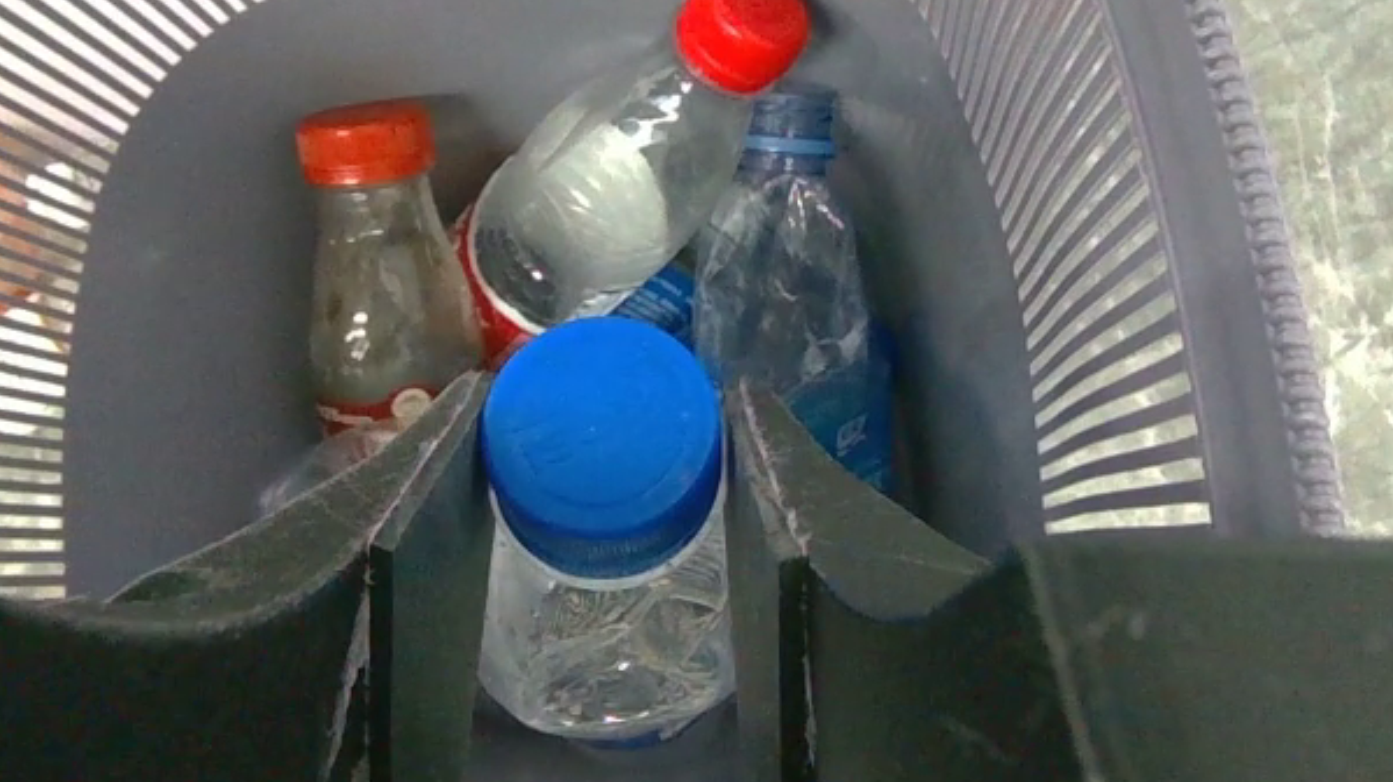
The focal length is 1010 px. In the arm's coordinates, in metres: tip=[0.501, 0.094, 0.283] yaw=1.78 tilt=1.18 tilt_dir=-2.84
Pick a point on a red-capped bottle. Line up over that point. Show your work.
Red-capped bottle: at (594, 205)
Spot straight below the gripper: (618, 399)
Offset right in the image ≈ -0.044 m
Offset up in the image ≈ 0.083 m
Image right, in the arm's axes = (cos(yaw), sin(yaw)) = (cos(1.78), sin(1.78)) = (-0.208, 0.978)
Image up, in the arm's axes = (-sin(yaw), cos(yaw)) = (-0.978, -0.208)
Move = offset right × image right + offset up × image up = -0.044 × (-0.208, 0.978) + 0.083 × (-0.978, -0.208) = (-0.072, -0.060) m
Target = tip + move = (0.501, 0.094) + (-0.072, -0.060) = (0.429, 0.034) m
Length of the move = √((-0.072)² + (-0.060)²) = 0.094 m
Lined up before moving (within 0.02 m)? 0.094 ≥ 0.02, so no
